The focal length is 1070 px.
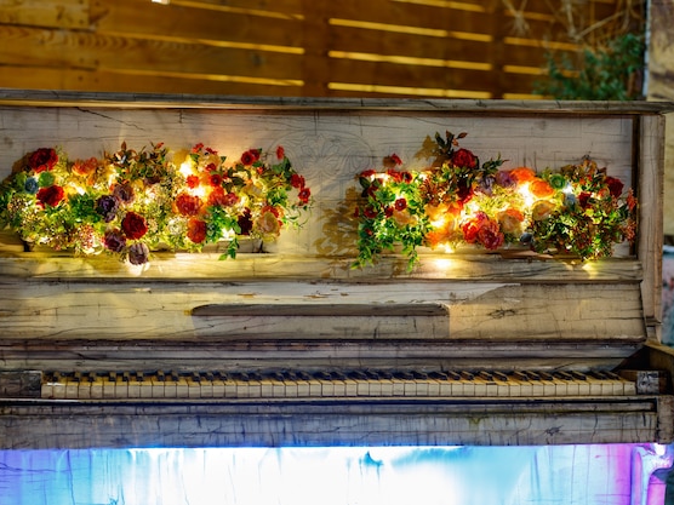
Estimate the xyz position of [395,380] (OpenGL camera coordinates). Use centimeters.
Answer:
(19, -41, -347)

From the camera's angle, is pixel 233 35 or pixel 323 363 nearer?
pixel 323 363

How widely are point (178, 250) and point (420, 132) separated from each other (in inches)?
36.3

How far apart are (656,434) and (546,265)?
67 centimetres

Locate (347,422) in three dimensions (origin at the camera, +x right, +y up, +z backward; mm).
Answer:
(33, -541, -3425)

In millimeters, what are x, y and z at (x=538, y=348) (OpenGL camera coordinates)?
(704, -334, -3755)

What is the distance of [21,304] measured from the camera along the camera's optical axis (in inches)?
137

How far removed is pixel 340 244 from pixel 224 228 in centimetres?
41

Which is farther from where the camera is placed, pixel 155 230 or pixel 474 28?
pixel 474 28

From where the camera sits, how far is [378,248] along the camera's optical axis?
11.9ft

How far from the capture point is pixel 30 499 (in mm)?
3478

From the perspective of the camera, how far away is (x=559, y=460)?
373 centimetres

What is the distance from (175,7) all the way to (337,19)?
35.6 inches

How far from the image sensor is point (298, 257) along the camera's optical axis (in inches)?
144

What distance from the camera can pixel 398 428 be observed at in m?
3.45

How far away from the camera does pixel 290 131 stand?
367 centimetres

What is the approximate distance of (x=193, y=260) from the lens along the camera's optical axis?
3.58 meters

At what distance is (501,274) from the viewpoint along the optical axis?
3.72m

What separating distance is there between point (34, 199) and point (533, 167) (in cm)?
170

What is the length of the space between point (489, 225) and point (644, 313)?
2.26ft

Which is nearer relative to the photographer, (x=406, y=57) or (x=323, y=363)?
(x=323, y=363)
